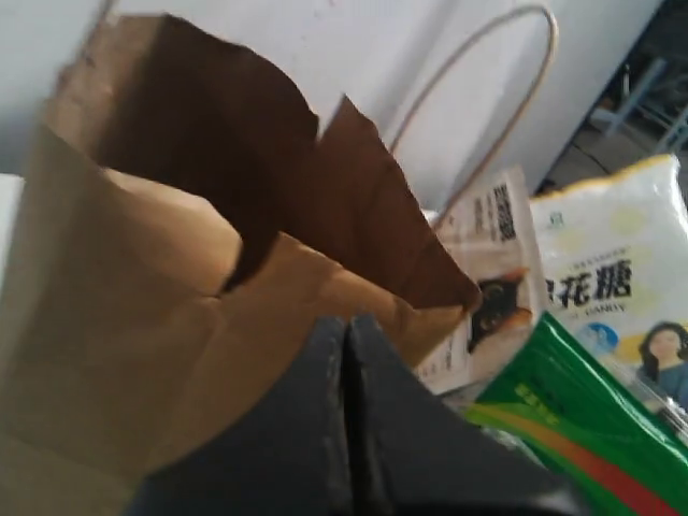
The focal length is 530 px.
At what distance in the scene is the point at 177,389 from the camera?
0.728 feet

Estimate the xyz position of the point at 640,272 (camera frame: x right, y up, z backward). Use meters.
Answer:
(0.213, -0.027, -0.383)

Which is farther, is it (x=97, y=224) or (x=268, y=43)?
(x=268, y=43)

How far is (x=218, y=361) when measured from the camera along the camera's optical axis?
0.22 metres

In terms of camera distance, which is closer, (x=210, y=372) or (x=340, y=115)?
(x=210, y=372)

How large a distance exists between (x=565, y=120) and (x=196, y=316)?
3.345 ft

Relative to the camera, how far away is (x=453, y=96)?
808 millimetres

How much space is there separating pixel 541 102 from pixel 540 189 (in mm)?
253

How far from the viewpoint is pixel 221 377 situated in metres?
0.22

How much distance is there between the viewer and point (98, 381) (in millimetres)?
222

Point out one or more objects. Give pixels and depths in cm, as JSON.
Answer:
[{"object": "yellow-and-white pouch", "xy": [612, 269], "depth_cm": 40.0}]

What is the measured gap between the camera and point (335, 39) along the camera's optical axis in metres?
0.74

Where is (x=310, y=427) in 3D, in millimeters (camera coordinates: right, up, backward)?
(-4, -26, -71)

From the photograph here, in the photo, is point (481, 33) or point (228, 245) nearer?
point (228, 245)

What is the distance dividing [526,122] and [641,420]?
869mm

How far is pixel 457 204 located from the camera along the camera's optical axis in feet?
1.42

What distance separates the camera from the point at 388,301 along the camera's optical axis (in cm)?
21.0

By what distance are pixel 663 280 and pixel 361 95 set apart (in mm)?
546
